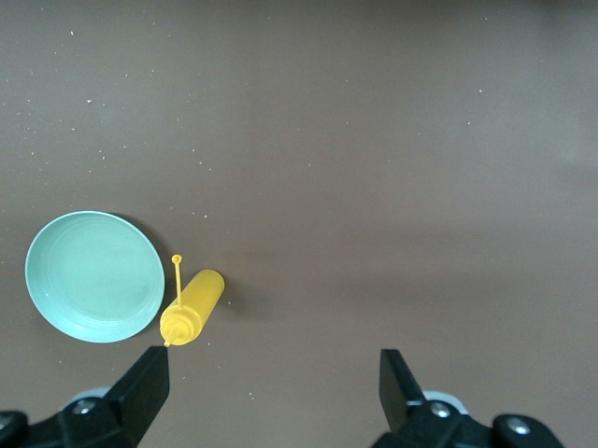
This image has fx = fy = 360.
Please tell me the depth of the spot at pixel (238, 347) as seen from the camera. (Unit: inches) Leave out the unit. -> 22.2
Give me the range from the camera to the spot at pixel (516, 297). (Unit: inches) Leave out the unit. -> 21.9
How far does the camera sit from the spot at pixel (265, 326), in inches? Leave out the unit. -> 22.0
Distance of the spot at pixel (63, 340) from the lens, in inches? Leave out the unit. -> 22.0
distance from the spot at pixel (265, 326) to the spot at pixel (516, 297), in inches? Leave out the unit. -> 15.4
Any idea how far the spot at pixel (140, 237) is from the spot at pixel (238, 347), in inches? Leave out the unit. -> 8.8
